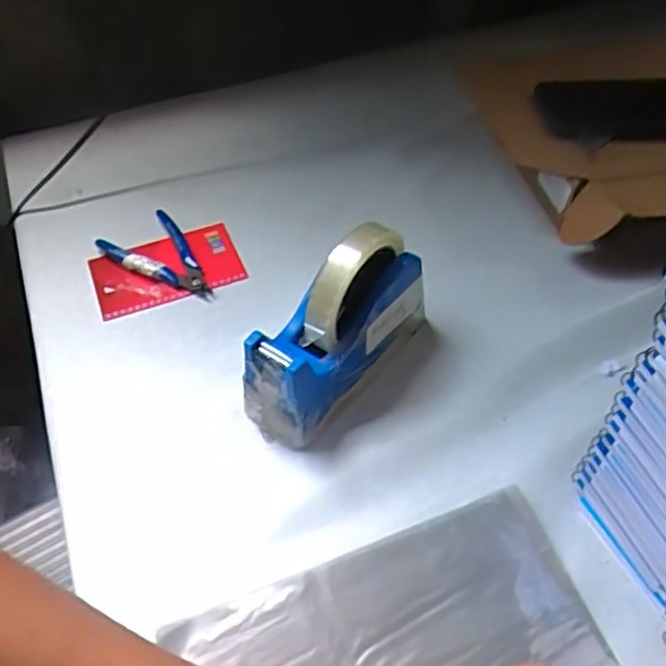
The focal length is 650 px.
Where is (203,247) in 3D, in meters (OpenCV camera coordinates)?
(-0.122, -0.080, 0.611)

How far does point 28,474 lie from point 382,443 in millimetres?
790

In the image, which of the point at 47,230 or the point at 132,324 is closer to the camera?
the point at 132,324

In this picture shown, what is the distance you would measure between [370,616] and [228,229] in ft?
1.24

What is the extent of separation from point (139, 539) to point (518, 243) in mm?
417

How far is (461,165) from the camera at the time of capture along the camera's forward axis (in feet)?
2.23

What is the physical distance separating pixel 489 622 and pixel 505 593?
0.83 inches

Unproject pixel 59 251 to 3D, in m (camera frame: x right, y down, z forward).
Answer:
(-0.261, -0.078, 0.621)

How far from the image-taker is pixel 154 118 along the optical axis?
0.74 meters

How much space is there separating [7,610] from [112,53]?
0.63m

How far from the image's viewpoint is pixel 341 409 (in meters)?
0.50

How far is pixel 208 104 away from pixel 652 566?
2.095ft

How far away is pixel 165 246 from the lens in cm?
61.2

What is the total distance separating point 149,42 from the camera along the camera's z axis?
71.8 centimetres

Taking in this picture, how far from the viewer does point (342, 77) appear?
31.44 inches

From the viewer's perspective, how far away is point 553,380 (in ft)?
1.68

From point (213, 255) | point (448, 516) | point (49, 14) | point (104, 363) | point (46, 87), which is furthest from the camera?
point (46, 87)

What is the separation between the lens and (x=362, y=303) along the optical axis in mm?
464

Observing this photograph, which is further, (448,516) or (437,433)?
(437,433)

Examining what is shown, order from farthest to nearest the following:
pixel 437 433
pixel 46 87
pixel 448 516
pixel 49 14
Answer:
pixel 46 87 > pixel 49 14 > pixel 437 433 > pixel 448 516

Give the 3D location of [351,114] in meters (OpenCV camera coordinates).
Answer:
(0.021, -0.245, 0.731)

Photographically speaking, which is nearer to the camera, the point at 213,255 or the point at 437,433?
the point at 437,433

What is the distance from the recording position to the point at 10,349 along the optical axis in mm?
989
